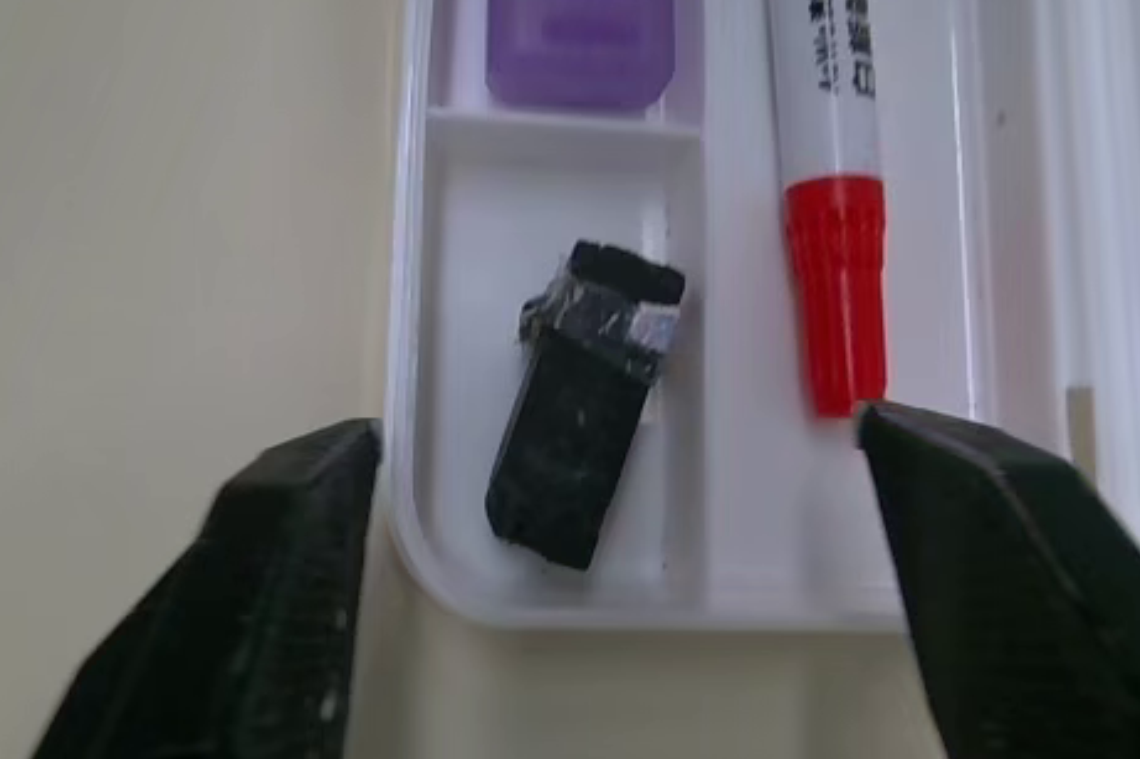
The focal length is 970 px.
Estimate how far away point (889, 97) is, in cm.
16.5
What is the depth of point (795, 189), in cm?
15.0
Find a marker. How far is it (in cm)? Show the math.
Location: (824, 77)
Endpoints: (775, 83), (873, 75)
Size in the image = sqrt((873 - 775)**2 + (83 - 75)**2) = 98 px
Real size ~ 1.5 cm
Depth = focal length * real size / size in the image = 970 * 1.5 / 98 = 14.8 cm
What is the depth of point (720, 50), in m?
0.16
